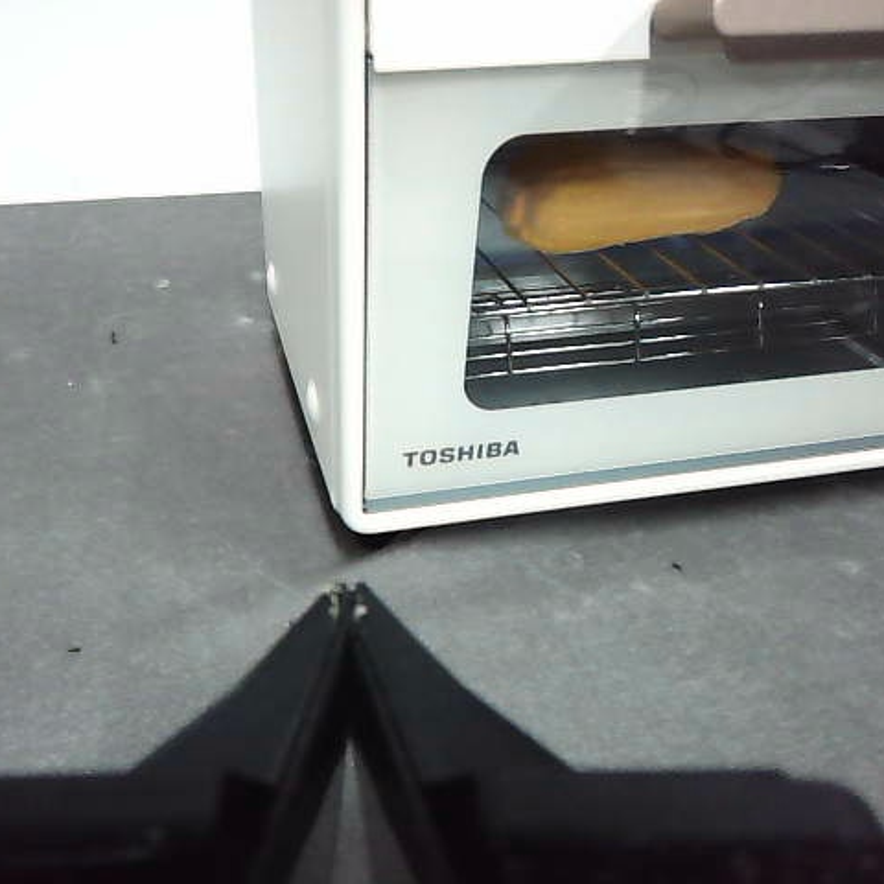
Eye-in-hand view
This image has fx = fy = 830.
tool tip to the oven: 0.183 meters
